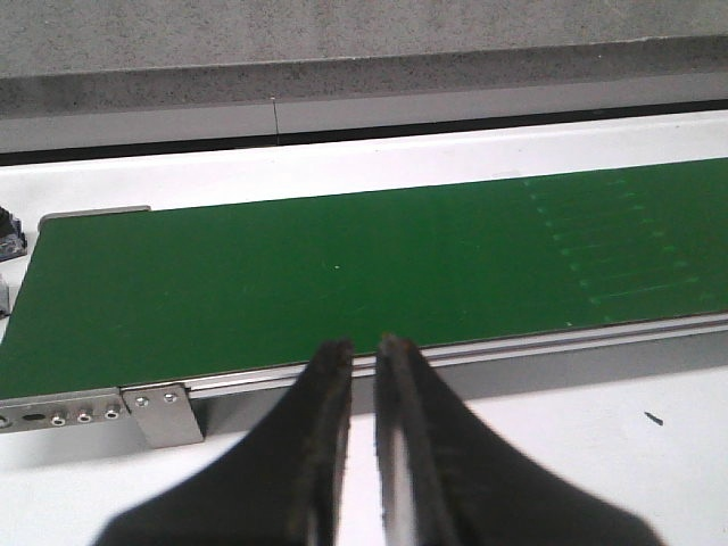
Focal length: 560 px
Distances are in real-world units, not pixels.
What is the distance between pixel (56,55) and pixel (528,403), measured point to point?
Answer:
50.7 cm
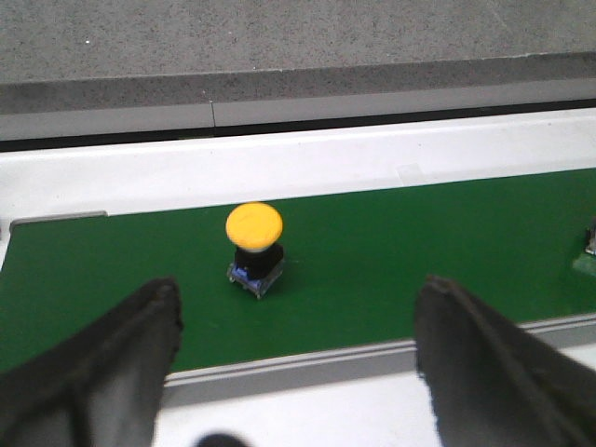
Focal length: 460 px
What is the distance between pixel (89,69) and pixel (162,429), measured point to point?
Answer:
35.8 cm
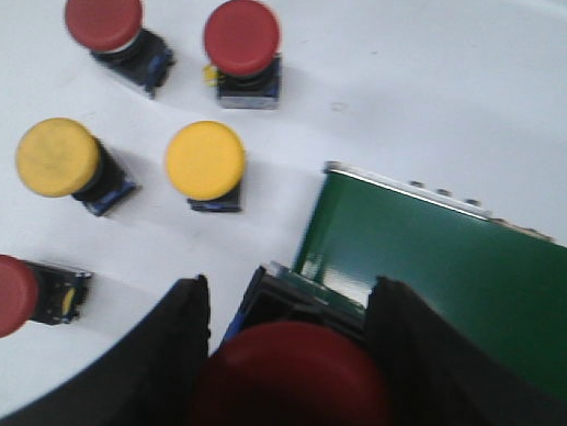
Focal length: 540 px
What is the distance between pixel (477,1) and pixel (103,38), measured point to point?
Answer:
22.7 cm
